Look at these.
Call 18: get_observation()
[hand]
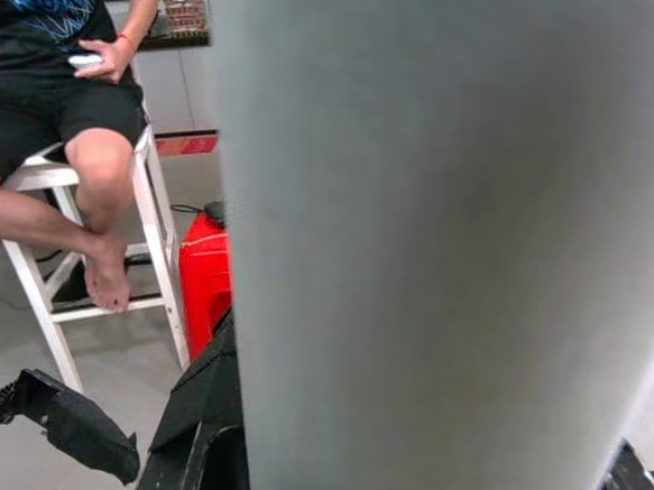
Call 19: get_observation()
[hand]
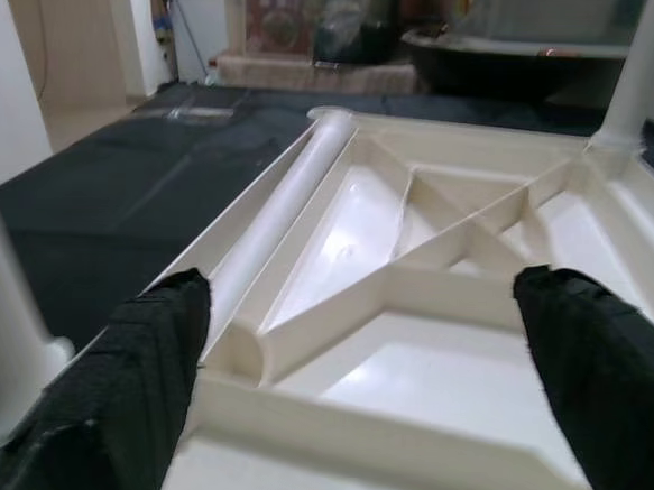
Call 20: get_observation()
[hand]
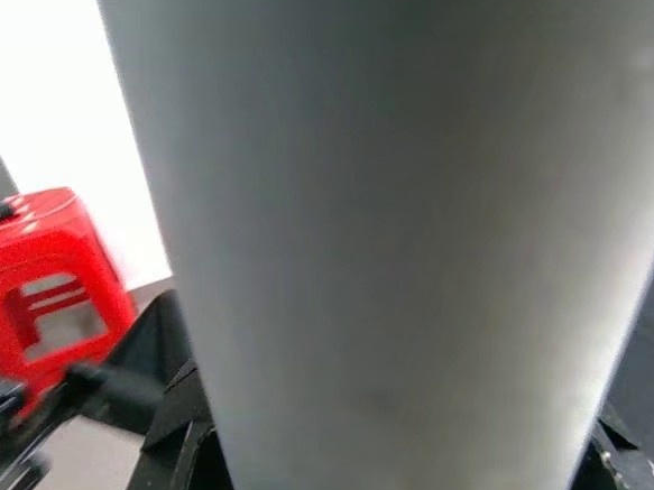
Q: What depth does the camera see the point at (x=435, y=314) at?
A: 0.045 m.
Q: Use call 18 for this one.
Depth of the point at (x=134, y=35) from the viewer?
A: 1.053 m.
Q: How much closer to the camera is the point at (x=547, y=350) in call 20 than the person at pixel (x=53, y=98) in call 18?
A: 0.913 m.
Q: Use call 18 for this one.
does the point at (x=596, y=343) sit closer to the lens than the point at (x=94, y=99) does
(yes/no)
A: Yes.
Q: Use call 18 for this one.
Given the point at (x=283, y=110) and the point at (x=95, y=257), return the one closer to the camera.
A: The point at (x=283, y=110).
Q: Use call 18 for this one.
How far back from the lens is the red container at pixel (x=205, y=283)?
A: 1.049 m.
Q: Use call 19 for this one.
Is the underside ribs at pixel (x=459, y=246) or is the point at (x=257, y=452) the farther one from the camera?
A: The underside ribs at pixel (x=459, y=246).
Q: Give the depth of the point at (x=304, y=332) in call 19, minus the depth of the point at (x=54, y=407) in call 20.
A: 0.039 m.
